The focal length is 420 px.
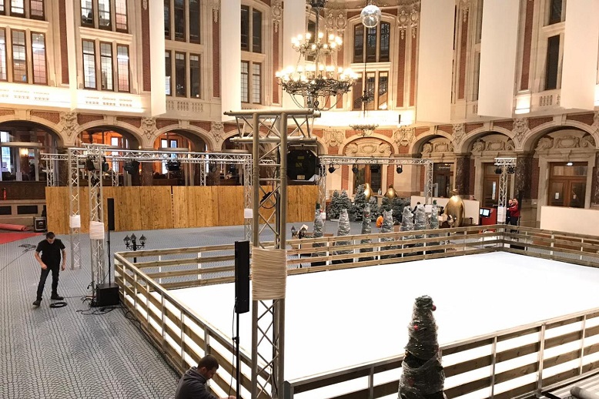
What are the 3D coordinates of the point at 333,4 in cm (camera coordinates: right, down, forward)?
(223, -1272, 2748)

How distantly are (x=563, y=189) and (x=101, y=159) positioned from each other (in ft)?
68.3

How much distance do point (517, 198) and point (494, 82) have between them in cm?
556

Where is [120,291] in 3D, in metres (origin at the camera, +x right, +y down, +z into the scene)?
(-3.85, 1.98, 9.07)

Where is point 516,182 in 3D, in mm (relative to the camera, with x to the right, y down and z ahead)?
(11198, -895, 21781)

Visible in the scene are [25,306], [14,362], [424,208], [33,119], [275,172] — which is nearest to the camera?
[275,172]

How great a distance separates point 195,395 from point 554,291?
9187mm

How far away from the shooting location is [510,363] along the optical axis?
5.21 meters

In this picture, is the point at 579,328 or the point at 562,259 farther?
the point at 562,259

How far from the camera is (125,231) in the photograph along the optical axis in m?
19.1

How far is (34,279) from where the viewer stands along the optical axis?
427 inches

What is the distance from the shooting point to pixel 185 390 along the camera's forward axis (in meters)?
4.12

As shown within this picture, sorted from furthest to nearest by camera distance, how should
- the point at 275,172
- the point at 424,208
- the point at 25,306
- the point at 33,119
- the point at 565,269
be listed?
the point at 33,119
the point at 424,208
the point at 565,269
the point at 25,306
the point at 275,172

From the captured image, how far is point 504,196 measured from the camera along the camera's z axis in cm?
1686

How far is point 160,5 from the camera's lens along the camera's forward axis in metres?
19.6

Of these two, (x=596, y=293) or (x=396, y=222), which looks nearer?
(x=596, y=293)

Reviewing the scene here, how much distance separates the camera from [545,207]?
16.5 m

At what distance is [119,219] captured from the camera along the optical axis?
62.3 feet

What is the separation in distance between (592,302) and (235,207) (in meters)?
15.8

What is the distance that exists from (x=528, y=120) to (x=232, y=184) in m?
16.6

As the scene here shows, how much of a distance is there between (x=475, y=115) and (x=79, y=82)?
2042 centimetres

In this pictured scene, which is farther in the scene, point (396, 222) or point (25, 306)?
point (396, 222)

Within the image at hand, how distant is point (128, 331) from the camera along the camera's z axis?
7.48 metres
